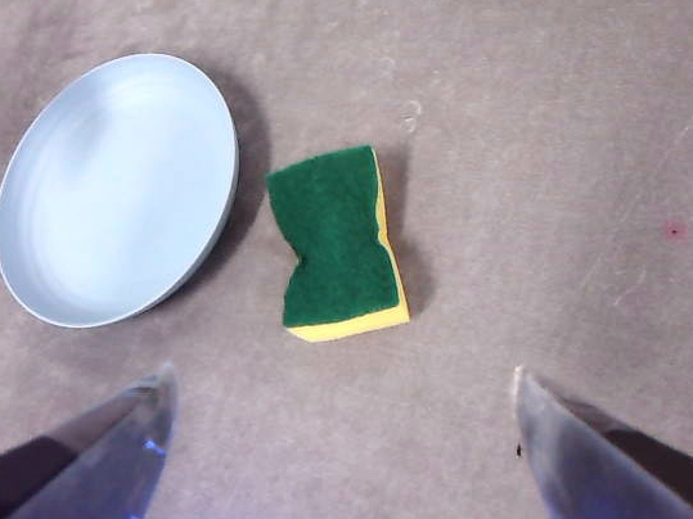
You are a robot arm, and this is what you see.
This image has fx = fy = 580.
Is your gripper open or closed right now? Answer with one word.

Open

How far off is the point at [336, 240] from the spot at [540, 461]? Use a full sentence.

The segment joining the spot at [540, 461] and the point at [336, 240] has a length of 22.7 centimetres.

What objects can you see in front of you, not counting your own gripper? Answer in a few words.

A light blue plate and a green and yellow sponge.

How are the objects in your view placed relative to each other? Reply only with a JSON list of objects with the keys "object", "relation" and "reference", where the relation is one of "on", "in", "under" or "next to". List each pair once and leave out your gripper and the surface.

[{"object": "green and yellow sponge", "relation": "next to", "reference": "light blue plate"}]

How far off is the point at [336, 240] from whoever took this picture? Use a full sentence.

The point at [336, 240] has a depth from the camera of 31.9 centimetres.

